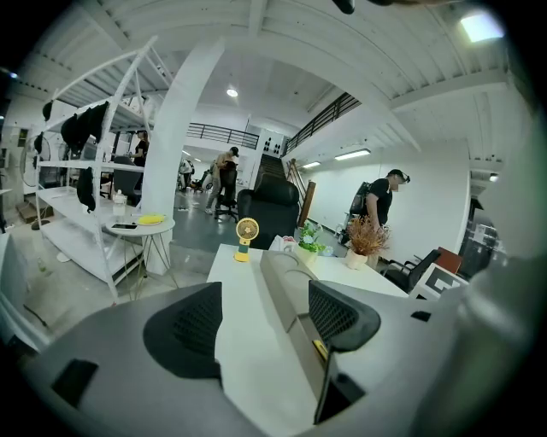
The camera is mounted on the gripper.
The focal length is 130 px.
Q: Q: distance between the point at (340, 250) and the point at (296, 327) (m)? Roughly is fine. Number only.
A: 2.8
Q: which is deeper the point at (340, 250) or the point at (314, 261)
A: point at (340, 250)
Q: What's the z-distance of the point at (226, 174) from the camera (m)? Roughly is fine. Number only.
A: 2.3
Q: From where this photo was taken, how far away is the point at (337, 134) (m)? Roughly is fine. Number only.
A: 2.5
Q: How far away does the point at (319, 147) sit from the point where this was shot (m)? Roughly is fine. Number only.
A: 3.5
Q: Where along the depth axis is the point at (296, 327), counting from the camera (m)? Roughly is fine. Number only.
A: 0.2
